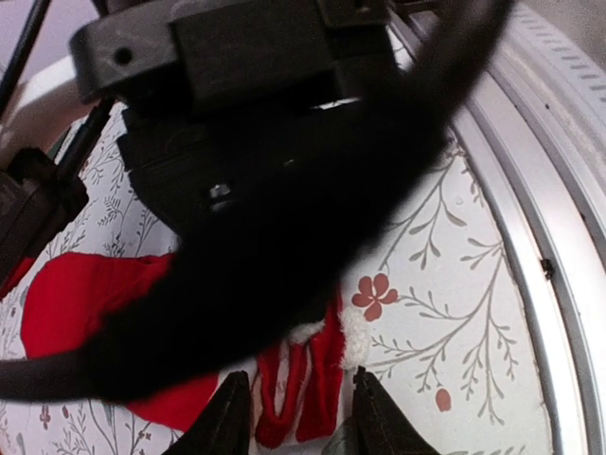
The depth of the metal rail at (559, 218) is one hundred eight millimetres.
The distance between the lens and the bunched cuff at (303, 389) is one hundred six millimetres.
Going straight from the bunched cuff at (303, 389) to the metal rail at (559, 218) covers one hundred twenty-seven millimetres.
The distance separating the surface at (413, 373) and the surface at (227, 196) is roughly eighty-eight millimetres.
The surface at (556, 115) appears at a camera distance of one hundred thirty-one millimetres.
